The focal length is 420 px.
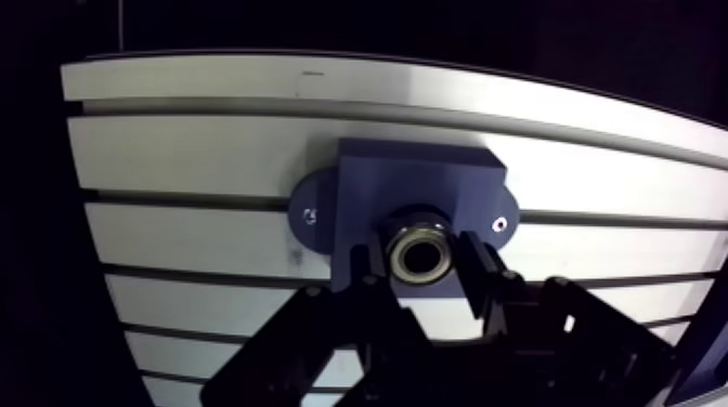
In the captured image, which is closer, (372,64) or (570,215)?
(372,64)

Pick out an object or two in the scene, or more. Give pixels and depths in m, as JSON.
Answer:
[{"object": "shiny metal bearing", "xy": [419, 249], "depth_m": 0.178}, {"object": "dark blue housing", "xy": [417, 179], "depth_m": 0.177}]

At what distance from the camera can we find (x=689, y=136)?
0.639 feet

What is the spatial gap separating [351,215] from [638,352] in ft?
0.418

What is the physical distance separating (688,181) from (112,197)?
362 mm

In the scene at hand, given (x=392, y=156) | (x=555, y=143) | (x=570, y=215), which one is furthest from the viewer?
(x=570, y=215)

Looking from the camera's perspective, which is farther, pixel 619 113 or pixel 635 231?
pixel 635 231

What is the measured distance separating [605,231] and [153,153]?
26.4 centimetres

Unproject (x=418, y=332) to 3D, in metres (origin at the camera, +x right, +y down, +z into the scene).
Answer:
(0.018, 0.032, 0.102)

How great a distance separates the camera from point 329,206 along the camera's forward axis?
0.197 m

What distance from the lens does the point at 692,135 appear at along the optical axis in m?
0.195

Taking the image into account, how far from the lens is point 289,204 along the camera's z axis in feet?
0.647

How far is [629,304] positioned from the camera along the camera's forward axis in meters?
0.259

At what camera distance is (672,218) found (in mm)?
232

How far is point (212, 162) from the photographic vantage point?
0.640ft

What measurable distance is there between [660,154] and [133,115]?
0.993 feet

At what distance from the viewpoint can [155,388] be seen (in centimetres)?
27.9

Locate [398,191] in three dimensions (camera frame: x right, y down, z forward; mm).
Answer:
(21, -7, 179)
